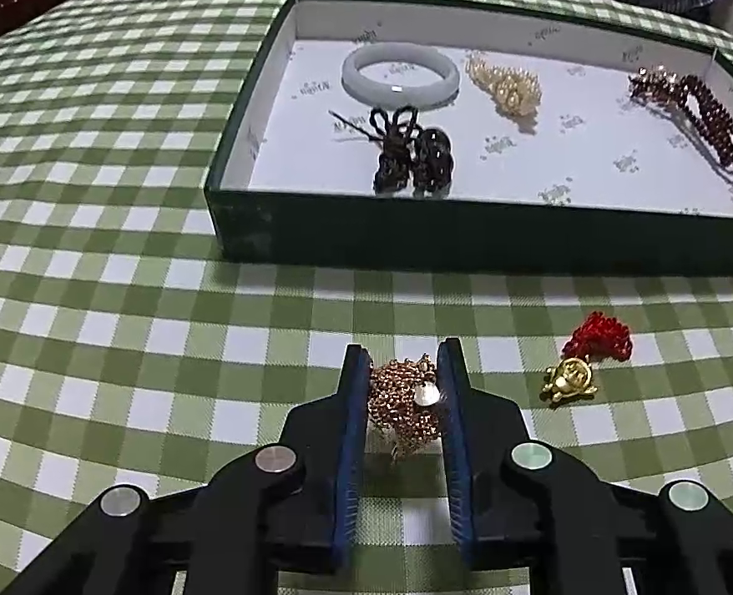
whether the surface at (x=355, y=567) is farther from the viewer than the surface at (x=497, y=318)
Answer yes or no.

no

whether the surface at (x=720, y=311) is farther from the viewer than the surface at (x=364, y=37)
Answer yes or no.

no

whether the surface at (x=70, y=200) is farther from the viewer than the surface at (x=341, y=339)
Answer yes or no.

yes

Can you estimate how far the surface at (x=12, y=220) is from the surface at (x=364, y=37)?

roughly 0.25 m

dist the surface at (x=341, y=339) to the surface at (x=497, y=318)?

roughly 0.06 m

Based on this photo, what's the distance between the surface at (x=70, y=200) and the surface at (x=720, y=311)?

roughly 0.30 m

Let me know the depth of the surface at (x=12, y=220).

roughly 0.20 m

